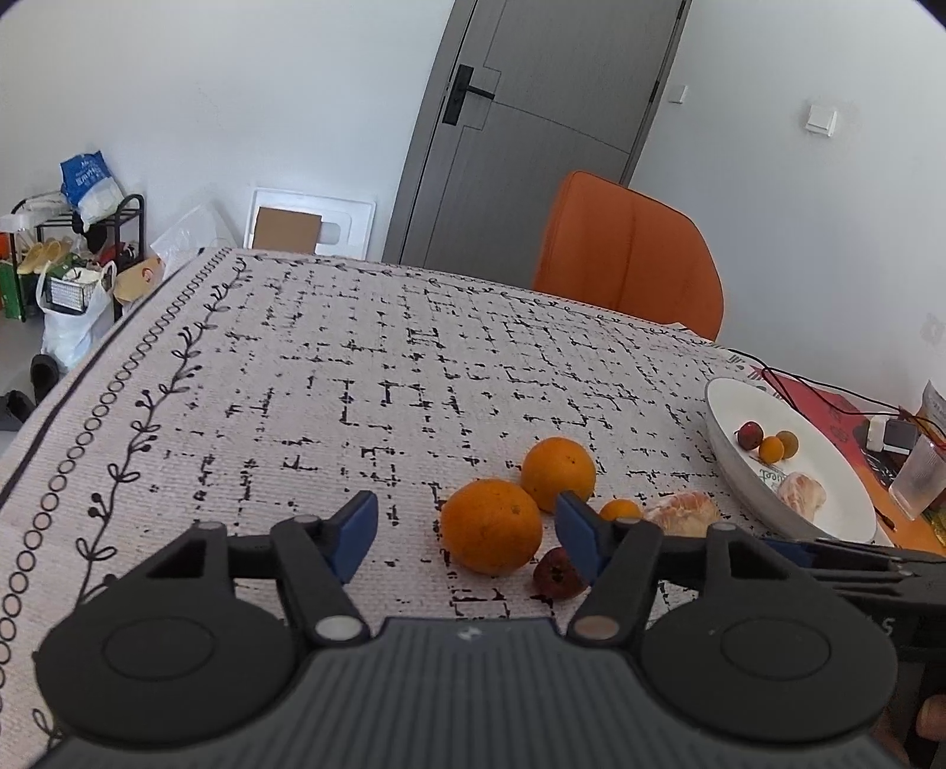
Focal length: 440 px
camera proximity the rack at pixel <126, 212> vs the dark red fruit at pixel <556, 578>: the dark red fruit
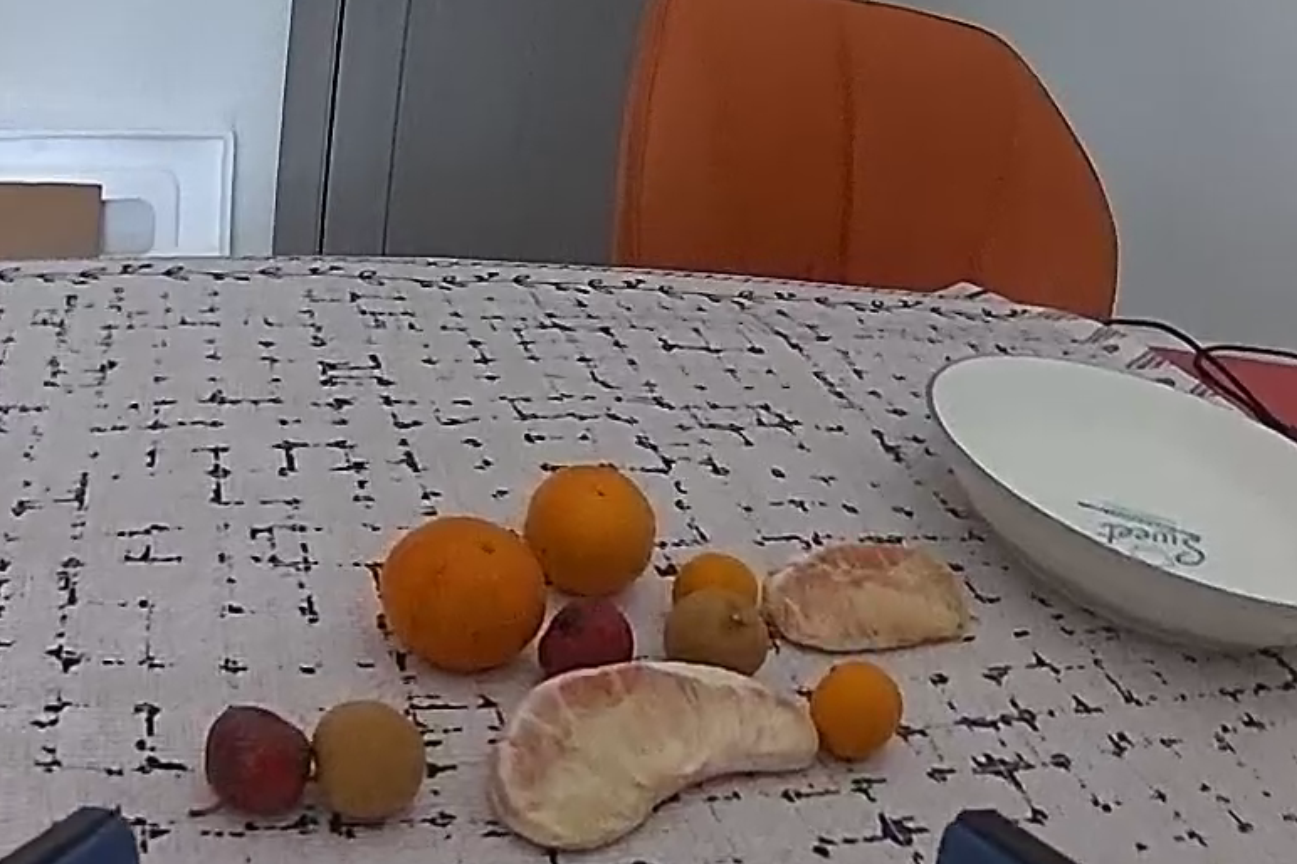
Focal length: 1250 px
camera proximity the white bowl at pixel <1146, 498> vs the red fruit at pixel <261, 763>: the red fruit
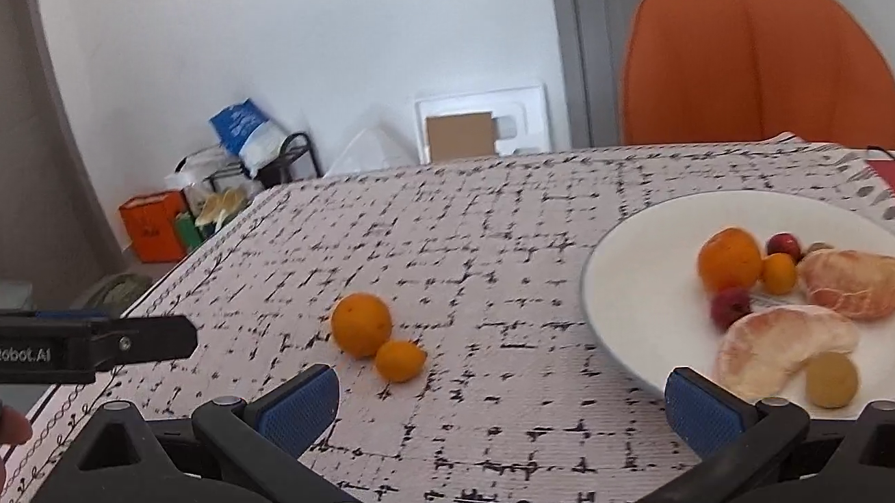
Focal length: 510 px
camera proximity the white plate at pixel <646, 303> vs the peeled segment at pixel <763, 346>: the peeled segment
